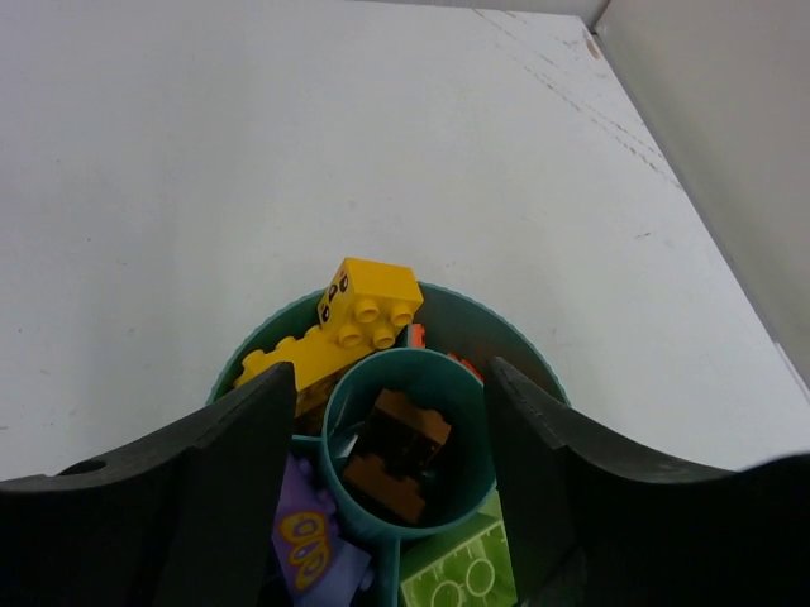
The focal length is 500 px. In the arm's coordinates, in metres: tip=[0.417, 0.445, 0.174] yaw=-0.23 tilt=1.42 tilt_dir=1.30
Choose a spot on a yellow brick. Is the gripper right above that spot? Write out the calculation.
Yellow brick: at (372, 297)
Going straight down, the gripper lands at: (359, 432)
Error right in the picture ≈ -0.002 m
Error up in the picture ≈ 0.042 m
Picture right, in the arm's axes = (cos(yaw), sin(yaw)) = (cos(-0.23), sin(-0.23)) = (0.974, -0.228)
Picture up, in the arm's axes = (-sin(yaw), cos(yaw)) = (0.228, 0.974)
Move = error right × picture right + error up × picture up = -0.002 × (0.974, -0.228) + 0.042 × (0.228, 0.974) = (0.008, 0.041) m
New position = tip + move = (0.417, 0.445) + (0.008, 0.041) = (0.425, 0.486) m
Distance to move = √(0.008² + 0.041²) = 0.042 m
Lined up (within 0.02 m)? 0.042 ≥ 0.02, so no
